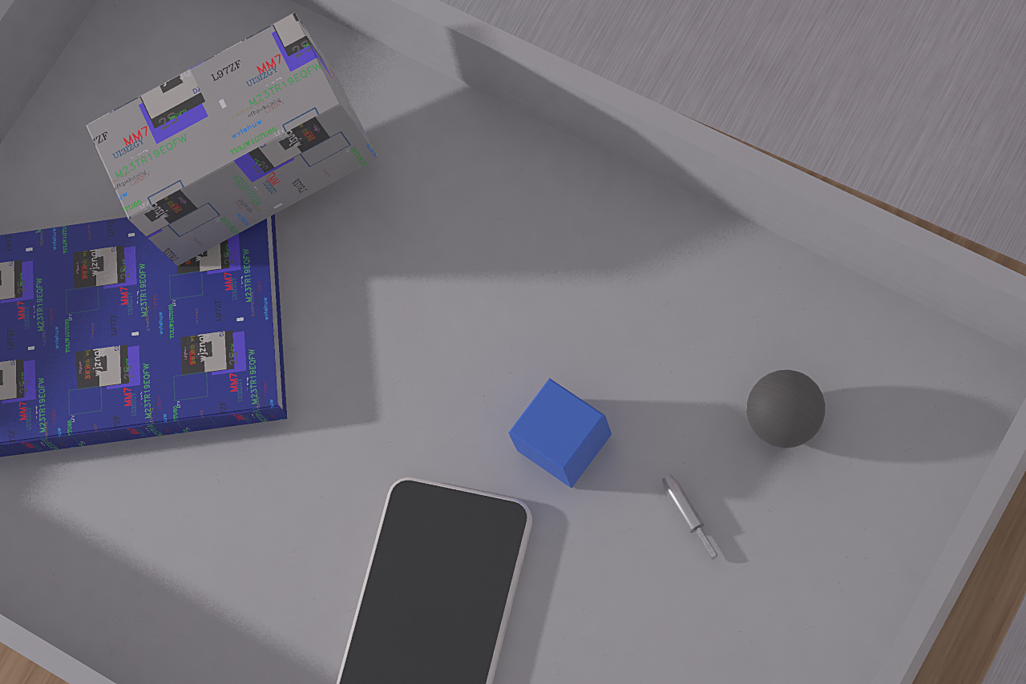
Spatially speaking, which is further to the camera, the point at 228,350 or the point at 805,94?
the point at 805,94

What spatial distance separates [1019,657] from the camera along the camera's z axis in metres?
1.890

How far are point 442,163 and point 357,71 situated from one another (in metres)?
0.077

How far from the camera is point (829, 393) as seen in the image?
3.829ft

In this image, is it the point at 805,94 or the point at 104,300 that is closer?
the point at 104,300

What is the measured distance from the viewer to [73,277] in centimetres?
122.6

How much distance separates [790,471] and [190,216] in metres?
0.338

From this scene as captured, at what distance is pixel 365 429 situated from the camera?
1196mm

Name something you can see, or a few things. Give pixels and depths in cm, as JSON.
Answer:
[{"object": "box", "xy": [232, 141], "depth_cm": 115.0}, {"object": "ball", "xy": [785, 408], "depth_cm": 112.7}]

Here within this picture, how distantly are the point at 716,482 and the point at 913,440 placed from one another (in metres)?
0.103

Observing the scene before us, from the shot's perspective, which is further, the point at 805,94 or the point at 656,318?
the point at 805,94

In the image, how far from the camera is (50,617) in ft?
3.893

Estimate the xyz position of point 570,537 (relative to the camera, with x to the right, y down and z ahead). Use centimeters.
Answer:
(3.0, 10.1, 116.1)

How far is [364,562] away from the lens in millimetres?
1172

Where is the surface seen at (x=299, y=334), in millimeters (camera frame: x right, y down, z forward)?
(-115, -4, 1220)

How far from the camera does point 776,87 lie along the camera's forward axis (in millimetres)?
2092

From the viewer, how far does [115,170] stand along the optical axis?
1.158 metres

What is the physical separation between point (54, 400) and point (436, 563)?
8.91 inches
